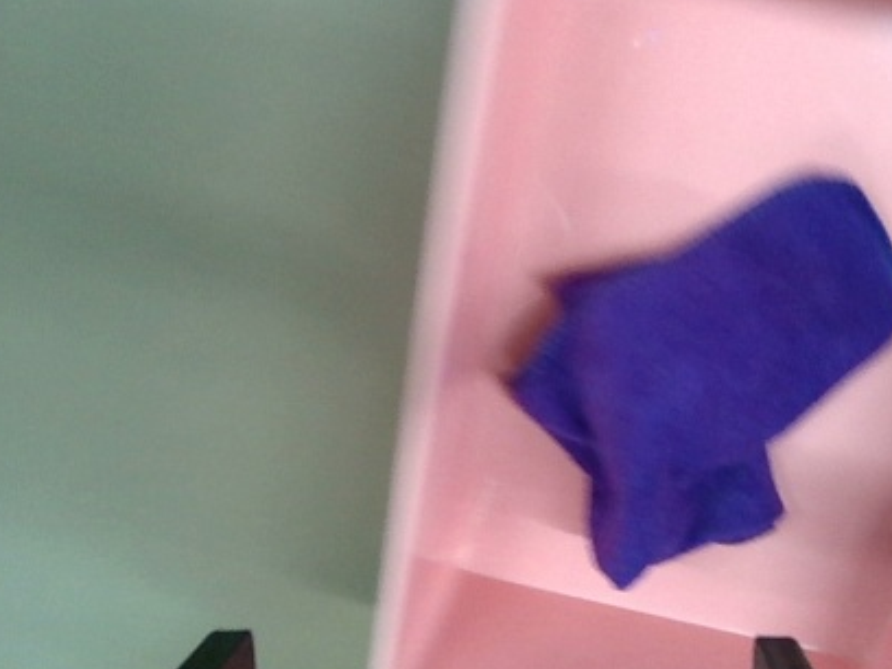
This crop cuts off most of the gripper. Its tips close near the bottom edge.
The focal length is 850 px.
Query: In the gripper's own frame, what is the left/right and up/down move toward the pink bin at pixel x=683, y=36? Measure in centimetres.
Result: 5.6 to the right, then 15.9 up
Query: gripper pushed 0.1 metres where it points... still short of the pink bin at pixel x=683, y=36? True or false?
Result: True
